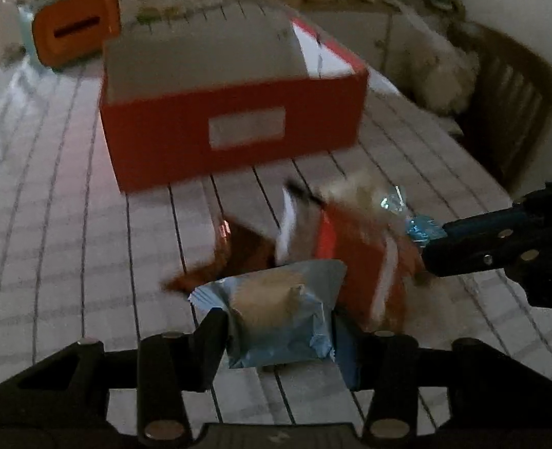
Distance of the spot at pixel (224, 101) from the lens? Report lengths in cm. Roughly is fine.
About 34 cm.
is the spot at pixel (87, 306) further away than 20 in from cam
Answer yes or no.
No.
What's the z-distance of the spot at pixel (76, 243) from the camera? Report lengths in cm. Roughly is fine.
About 34 cm.
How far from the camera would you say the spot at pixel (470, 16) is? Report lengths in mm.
About 997 mm.
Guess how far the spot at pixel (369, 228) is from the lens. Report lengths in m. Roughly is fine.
About 0.30 m.
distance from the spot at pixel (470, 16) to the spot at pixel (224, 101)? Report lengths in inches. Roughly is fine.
About 43 in.
